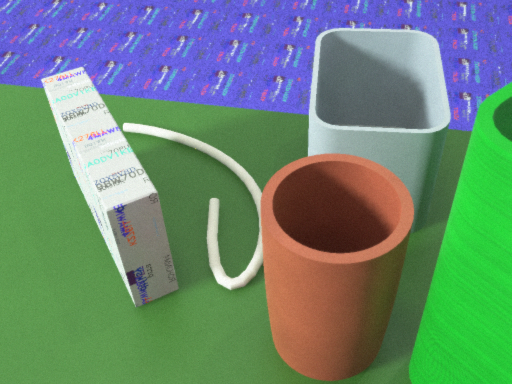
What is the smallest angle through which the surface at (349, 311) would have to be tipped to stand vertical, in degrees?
1

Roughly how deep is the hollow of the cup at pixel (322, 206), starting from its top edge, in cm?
9.3

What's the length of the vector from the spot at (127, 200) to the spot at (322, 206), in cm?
9.1

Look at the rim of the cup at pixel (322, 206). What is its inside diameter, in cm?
5.3

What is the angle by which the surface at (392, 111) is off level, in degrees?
90

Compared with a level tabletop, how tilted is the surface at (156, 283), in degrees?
90

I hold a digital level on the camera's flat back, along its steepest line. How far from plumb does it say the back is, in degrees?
45

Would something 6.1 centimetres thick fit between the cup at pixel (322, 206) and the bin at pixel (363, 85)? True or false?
false

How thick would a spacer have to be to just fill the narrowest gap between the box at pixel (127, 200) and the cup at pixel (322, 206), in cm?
5.4

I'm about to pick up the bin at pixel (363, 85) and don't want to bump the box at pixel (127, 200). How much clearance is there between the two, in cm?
9.1

